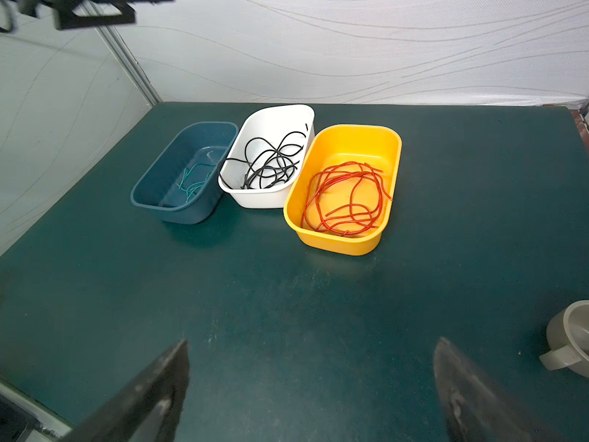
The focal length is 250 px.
Of the point at (430,112) and the green mat at pixel (290,286), the shallower in depth is the green mat at pixel (290,286).
